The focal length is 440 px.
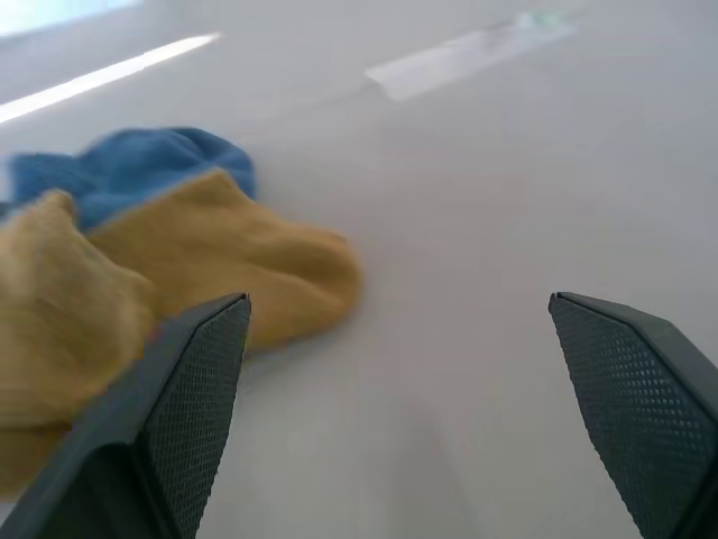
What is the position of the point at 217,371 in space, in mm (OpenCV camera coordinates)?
(-26, 19, 82)

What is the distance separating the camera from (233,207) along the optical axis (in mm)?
195

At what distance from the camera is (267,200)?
239mm

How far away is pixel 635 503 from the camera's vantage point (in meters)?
0.07

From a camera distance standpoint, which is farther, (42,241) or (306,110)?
(306,110)

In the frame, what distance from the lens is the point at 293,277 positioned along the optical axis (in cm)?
18.3

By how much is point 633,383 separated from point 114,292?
152mm

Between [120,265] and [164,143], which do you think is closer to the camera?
[120,265]

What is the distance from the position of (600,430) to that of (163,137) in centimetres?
25.1

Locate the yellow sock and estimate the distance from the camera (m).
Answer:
(212,265), 0.181 m

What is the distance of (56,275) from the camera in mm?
139

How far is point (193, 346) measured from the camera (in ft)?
0.24

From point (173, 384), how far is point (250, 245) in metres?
0.13

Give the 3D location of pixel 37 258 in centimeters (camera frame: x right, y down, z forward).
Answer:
(-10.0, -0.4, 13.7)

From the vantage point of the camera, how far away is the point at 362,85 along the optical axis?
1.042ft

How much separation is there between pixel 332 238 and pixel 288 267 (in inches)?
0.99

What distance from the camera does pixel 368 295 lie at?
0.19 metres

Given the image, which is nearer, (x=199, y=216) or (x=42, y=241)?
(x=42, y=241)
